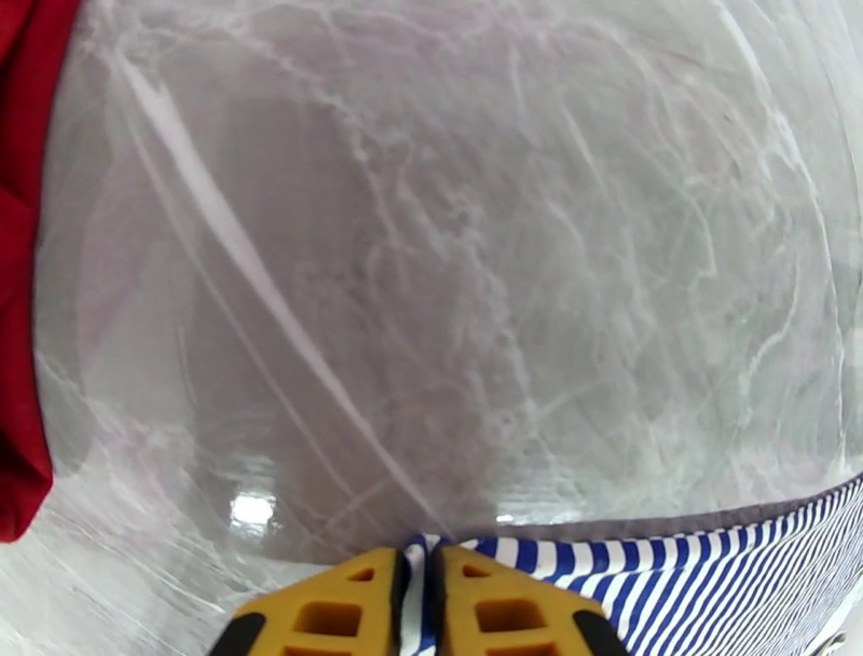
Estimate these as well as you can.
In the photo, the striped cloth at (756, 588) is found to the right of the gripper.
